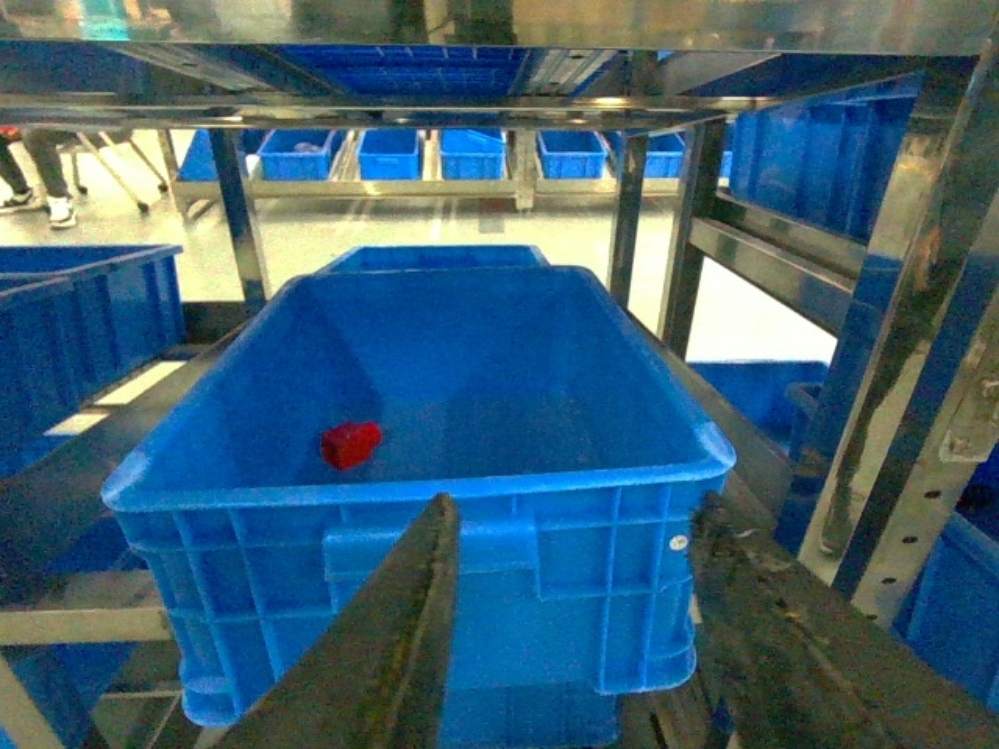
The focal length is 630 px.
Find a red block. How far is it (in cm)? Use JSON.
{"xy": [351, 445], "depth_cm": 62.0}
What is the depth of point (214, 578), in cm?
32.2
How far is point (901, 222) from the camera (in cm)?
36.0
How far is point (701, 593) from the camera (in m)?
0.096
